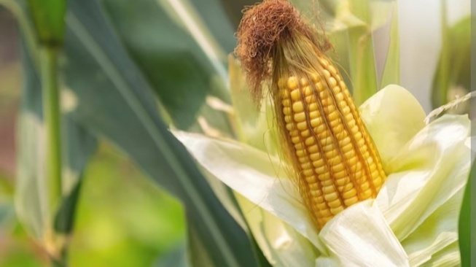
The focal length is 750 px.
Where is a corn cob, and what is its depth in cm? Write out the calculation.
Location: (327, 142)
Endpoints: (310, 69), (346, 206)
Size in pixels = sqrt((346 - 310)^2 + (206 - 69)^2) = 142 px
Actual size ≈ 10.9 cm
Distance = focal length * actual size / size in pixels = 750 * 10.9 / 142 = 57.6 cm
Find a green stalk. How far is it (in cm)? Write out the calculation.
Location: (52, 125)
Endpoints: (47, 47), (53, 219)
Size in pixels = sqrt((53 - 47)^2 + (219 - 47)^2) = 172 px
Actual size ≈ 17.5 cm
Distance = focal length * actual size / size in pixels = 750 * 17.5 / 172 = 76.3 cm
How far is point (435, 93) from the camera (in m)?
0.613
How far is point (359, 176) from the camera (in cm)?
58.1
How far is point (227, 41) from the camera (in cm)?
71.6
